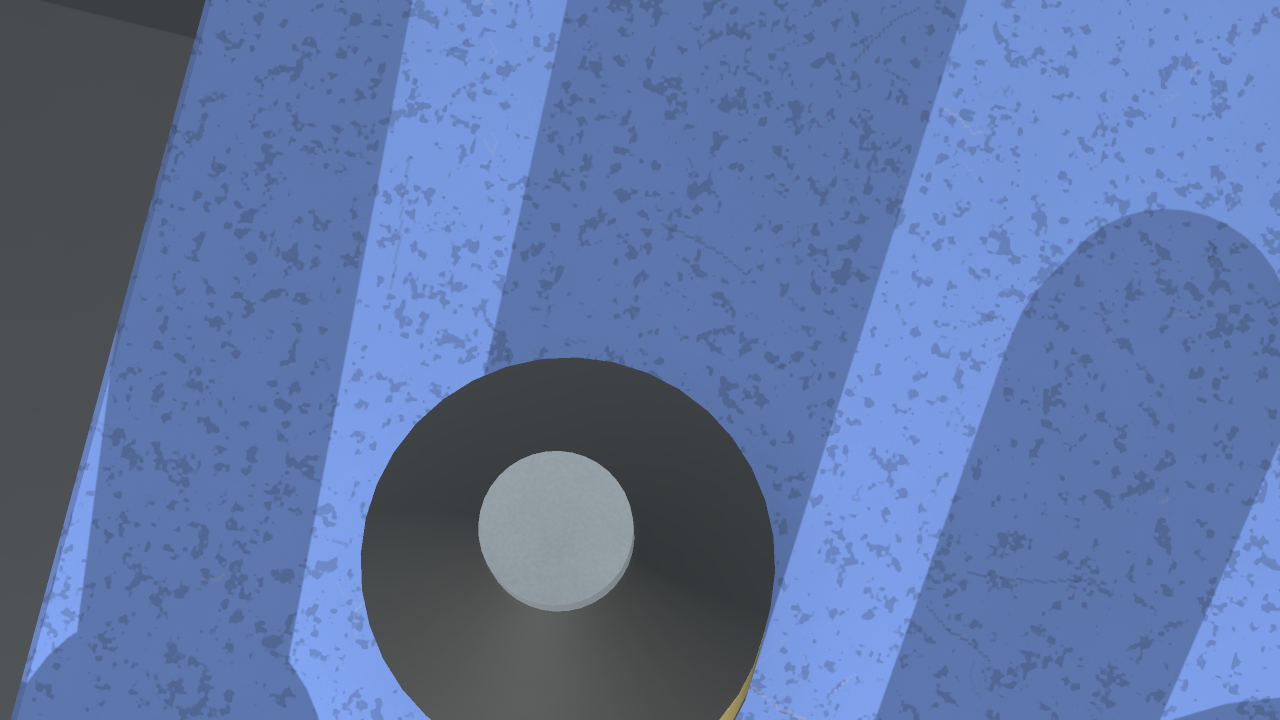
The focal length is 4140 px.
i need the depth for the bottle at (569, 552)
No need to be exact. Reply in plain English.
Around 80 centimetres.
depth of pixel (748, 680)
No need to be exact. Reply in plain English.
98 centimetres, roughly.
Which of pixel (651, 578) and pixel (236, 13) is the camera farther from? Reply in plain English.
Farther: pixel (236, 13)
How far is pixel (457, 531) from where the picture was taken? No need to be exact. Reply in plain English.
About 84 centimetres from the camera.
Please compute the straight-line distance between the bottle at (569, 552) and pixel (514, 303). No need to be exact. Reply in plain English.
I get 33 centimetres.
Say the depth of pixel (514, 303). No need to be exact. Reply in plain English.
112 centimetres from the camera.
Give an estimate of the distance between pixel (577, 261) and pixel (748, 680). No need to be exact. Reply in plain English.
Roughly 18 centimetres in a straight line.
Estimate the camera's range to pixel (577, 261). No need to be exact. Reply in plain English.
112 centimetres or so.
